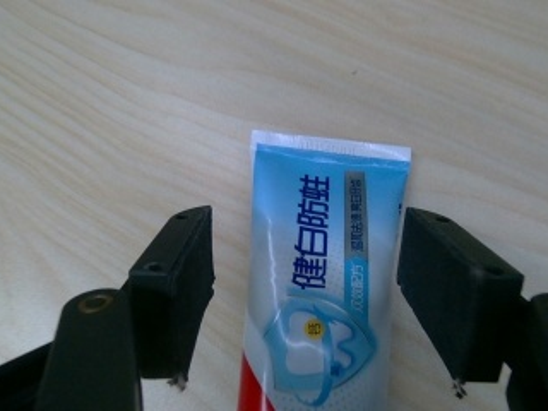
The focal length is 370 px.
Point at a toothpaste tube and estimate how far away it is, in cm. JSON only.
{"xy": [329, 182], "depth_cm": 13.0}
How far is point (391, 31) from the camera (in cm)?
16.0
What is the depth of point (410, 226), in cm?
10.7
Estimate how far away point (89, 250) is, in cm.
14.3
